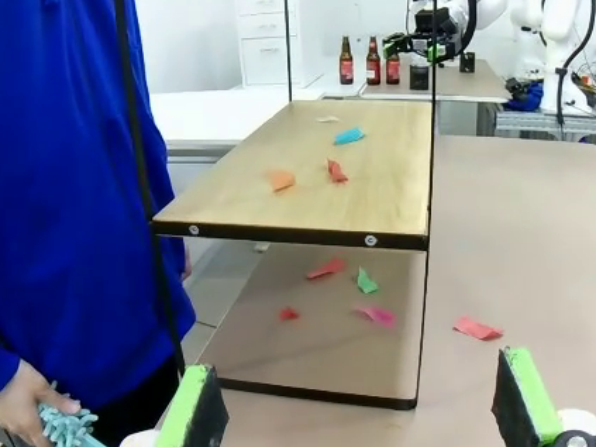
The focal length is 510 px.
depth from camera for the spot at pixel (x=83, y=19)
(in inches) approximately 21.3 in
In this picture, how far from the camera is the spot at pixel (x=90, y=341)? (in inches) approximately 23.7 in
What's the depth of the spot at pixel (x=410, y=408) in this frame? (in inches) approximately 15.5 in
